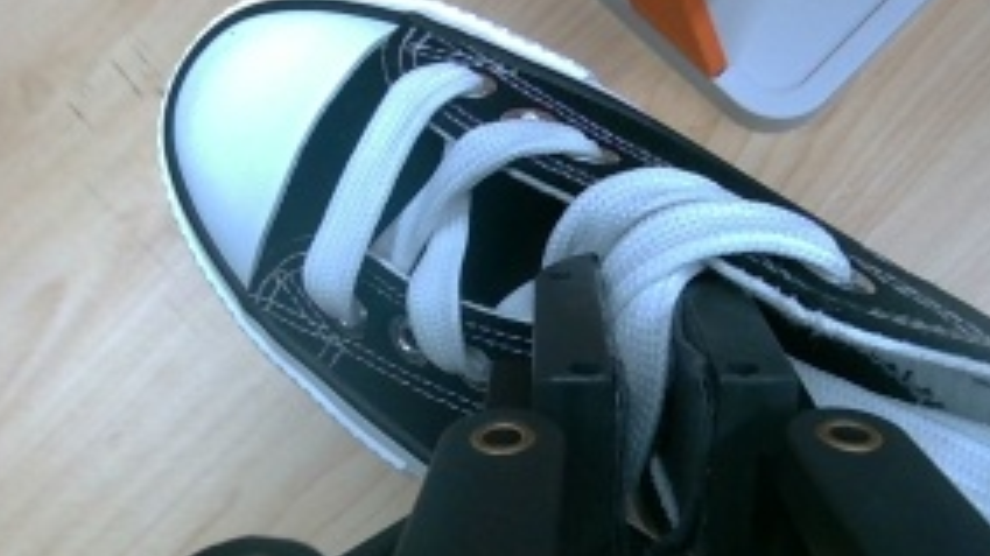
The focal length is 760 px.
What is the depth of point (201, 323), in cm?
25.7
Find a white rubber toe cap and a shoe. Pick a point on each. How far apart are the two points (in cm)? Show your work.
White rubber toe cap: pixel (264, 78), depth ≈ 16.7 cm
Shoe: pixel (404, 155), depth ≈ 14.9 cm
Gap in the image plane ≈ 4.1 cm
Depth gap = 16.7 - 14.9 = 1.8 cm
Distance = √(gap in the image plane² + depth gap²) = √(4.1² + 1.8²) = 4.5 cm
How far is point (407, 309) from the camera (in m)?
0.149
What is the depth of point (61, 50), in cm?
26.7
